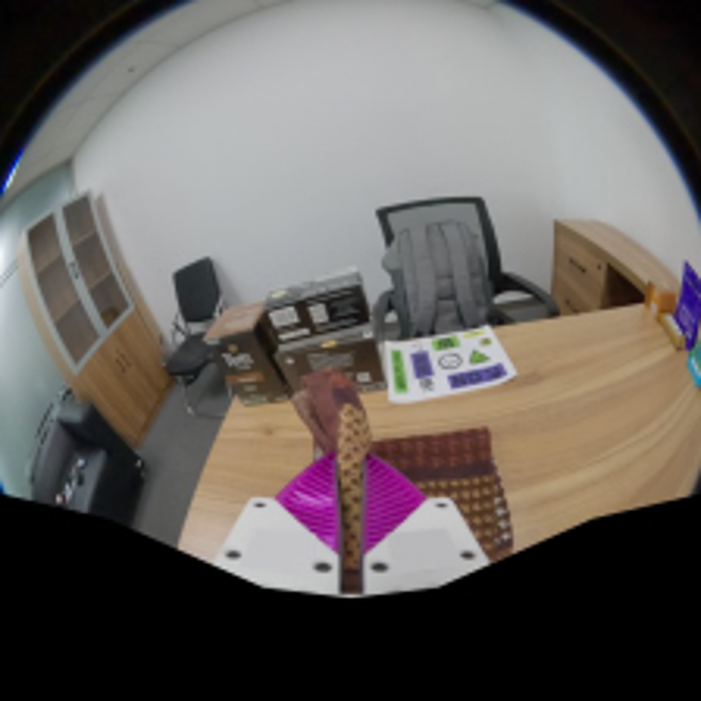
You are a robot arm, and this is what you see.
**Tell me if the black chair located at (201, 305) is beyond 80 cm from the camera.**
Yes.

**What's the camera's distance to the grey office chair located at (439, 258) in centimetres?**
About 77.4 cm.

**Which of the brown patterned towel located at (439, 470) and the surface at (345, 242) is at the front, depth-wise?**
Pretty sure it's the brown patterned towel located at (439, 470).

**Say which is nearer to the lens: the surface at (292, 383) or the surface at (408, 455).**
the surface at (408, 455)

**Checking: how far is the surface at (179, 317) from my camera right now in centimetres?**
It's about 173.4 cm away.

